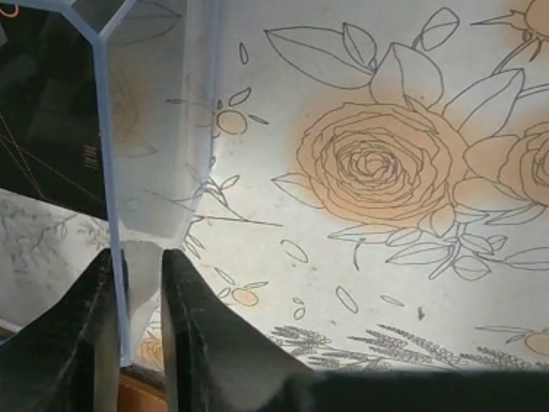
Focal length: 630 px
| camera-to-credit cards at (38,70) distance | 13.1cm |
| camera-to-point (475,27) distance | 13.4cm |
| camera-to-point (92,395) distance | 8.0cm |
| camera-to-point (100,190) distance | 15.4cm |
